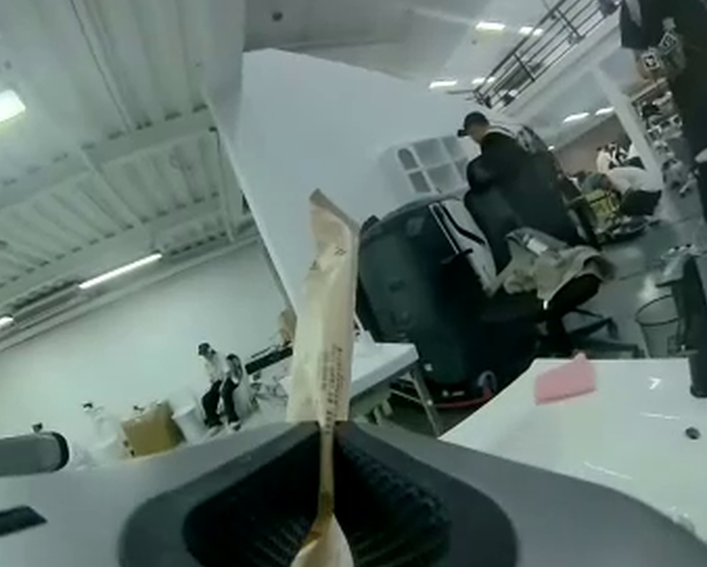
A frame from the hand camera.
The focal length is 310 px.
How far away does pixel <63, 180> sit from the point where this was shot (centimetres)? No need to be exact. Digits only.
188
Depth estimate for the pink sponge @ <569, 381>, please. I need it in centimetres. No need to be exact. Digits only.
52
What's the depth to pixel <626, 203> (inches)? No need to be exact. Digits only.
117
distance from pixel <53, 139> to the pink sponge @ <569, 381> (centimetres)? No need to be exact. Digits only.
315
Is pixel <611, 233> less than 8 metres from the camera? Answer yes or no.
yes
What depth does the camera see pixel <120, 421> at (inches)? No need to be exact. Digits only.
167
